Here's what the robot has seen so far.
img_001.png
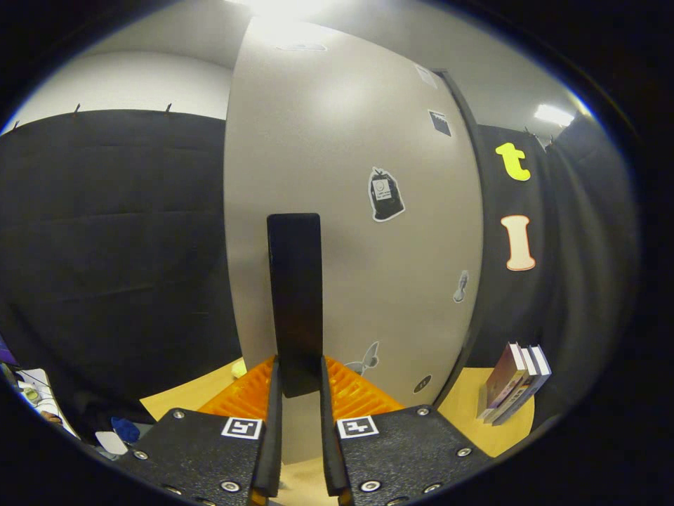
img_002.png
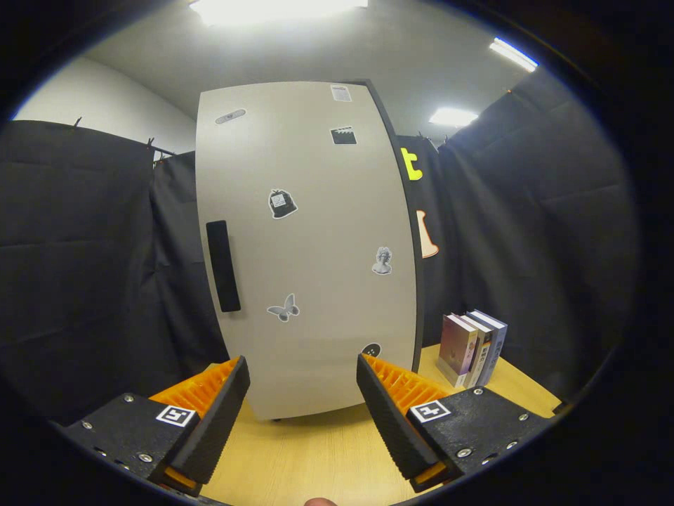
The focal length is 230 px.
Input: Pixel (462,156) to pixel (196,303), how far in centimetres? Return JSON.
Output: {"value_cm": 157.9}
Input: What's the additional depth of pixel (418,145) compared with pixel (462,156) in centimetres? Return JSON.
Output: {"value_cm": 21.6}
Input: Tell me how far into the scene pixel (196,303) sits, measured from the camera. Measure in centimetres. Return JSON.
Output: {"value_cm": 81.1}
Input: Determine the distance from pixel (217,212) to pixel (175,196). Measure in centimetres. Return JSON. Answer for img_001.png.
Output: {"value_cm": 23.8}
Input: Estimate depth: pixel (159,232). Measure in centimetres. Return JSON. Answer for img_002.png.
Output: {"value_cm": 87.1}
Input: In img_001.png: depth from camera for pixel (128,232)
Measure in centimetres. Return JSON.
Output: {"value_cm": 61.8}
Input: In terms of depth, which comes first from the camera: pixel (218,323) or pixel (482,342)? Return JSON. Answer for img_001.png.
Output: {"value": "pixel (482,342)"}
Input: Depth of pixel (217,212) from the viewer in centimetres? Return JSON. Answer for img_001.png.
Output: {"value_cm": 99.2}
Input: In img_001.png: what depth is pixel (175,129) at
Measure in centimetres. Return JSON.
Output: {"value_cm": 75.6}
